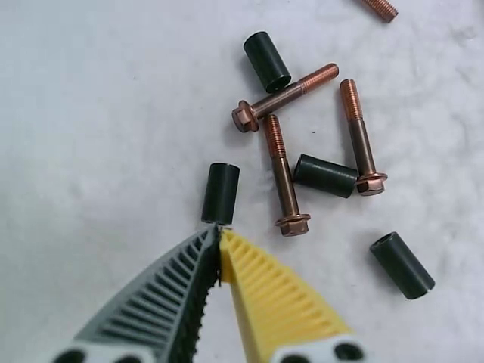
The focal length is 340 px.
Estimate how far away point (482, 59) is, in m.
0.224
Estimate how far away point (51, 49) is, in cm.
22.9
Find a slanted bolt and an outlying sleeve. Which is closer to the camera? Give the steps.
Slanted bolt: at (283, 91), depth ≈ 21.1 cm
Outlying sleeve: at (402, 265), depth ≈ 18.6 cm
Compare the depths: 18.6 < 21.1
Closer: outlying sleeve
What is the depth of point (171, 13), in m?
0.234
